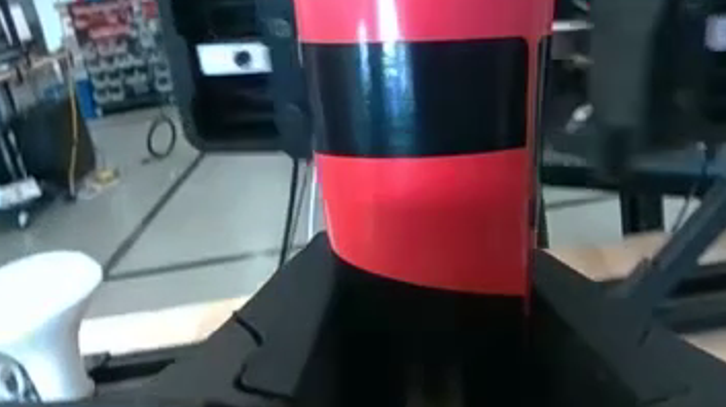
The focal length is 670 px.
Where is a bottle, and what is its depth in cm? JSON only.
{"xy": [422, 81], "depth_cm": 7.6}
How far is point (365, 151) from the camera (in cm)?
8.1
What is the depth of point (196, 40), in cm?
20.0
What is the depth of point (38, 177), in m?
4.00
